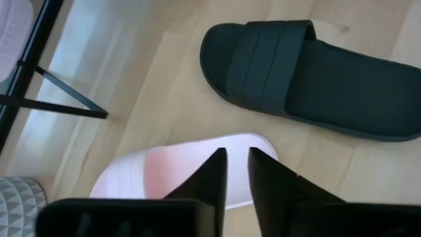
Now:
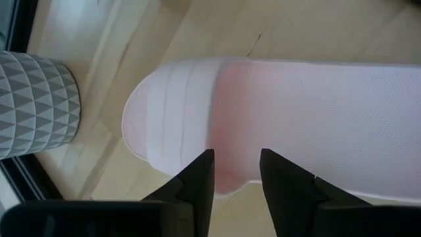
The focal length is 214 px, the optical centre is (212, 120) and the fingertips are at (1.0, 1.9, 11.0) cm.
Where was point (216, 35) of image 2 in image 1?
[147, 134]
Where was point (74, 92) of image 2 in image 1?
[42, 198]
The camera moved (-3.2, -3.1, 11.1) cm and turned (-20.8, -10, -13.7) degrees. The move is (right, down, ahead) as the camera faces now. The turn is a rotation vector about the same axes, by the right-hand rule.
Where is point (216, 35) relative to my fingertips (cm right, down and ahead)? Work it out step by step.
In image 1: (147, 134)
Lens distortion: small
With the camera's turn undone = (147, 134) rotated by (20.8, 10, 13.7) degrees = (192, 44)
Disparity in x = 192 - 216 = -24 px
Pixels from centre = 192 - 212 = -20 px
Depth = (focal length * move right - pixels from centre * move ahead) / disparity = (214 * (-3.2) - (-20) * 11.1) / (-24) = (-684.8 - (-222)) / (-24) = -462.8 / (-24) = 19.3 cm
Right of the camera = (x - centre x) * depth / focal length = (216 - 212) * 19.3 / 214 = 0.4 cm
Down from the camera = (y - centre y) * depth / focal length = (35 - 120) * 19.3 / 214 = -7.7 cm
Offset = (right, down, depth) - fingertips = (0.4, -7.7, 19.3) - (1.0, 1.9, 11.0) = (-0.6, -9.6, 8.3) cm
Between the fingers? no
